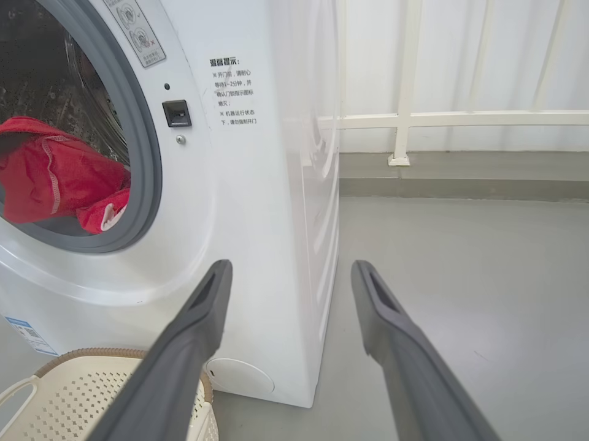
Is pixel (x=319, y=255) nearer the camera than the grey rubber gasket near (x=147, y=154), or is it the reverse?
grey rubber gasket near (x=147, y=154)
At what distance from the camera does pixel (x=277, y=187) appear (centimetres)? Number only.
26.1
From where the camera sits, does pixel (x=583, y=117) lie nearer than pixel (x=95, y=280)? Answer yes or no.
No
